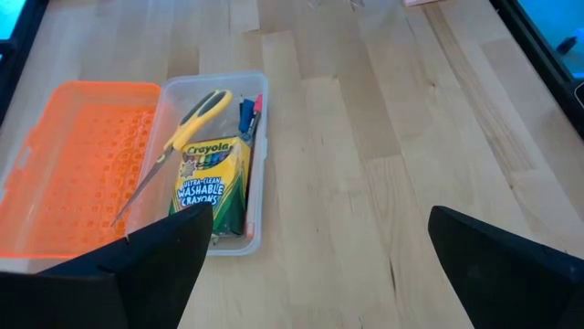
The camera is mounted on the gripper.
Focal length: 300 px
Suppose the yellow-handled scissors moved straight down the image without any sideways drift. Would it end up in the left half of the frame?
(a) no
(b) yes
(b) yes
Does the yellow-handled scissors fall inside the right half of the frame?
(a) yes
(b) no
(b) no
